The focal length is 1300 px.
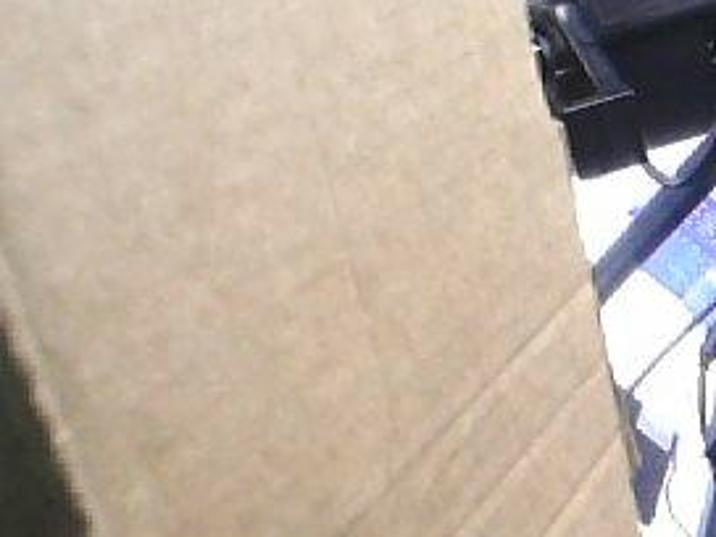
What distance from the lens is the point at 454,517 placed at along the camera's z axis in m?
0.153

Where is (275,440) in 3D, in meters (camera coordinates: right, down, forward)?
(-0.008, 0.017, 0.128)

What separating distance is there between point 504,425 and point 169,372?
0.199ft

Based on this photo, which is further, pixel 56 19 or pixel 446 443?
pixel 446 443

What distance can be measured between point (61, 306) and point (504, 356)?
2.90 inches

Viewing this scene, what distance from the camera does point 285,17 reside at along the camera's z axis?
0.135 meters

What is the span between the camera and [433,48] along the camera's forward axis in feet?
0.519

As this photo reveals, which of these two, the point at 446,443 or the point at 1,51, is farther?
the point at 446,443

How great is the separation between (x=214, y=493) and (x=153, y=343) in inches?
0.62

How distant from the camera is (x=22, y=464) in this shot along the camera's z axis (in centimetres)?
10.7

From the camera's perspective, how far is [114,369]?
11.1 centimetres

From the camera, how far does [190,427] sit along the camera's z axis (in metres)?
0.118

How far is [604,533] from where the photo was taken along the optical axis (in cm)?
18.4

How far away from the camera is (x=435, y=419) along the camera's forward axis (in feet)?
0.499

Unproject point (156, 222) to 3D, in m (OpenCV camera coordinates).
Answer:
(-0.018, -0.004, 0.117)

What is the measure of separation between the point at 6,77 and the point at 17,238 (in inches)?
0.50

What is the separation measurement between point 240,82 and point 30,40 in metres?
0.026

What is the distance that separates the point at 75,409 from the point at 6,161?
2.1cm

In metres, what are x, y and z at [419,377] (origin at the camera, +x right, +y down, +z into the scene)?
(0.007, 0.013, 0.150)

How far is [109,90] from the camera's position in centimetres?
11.4
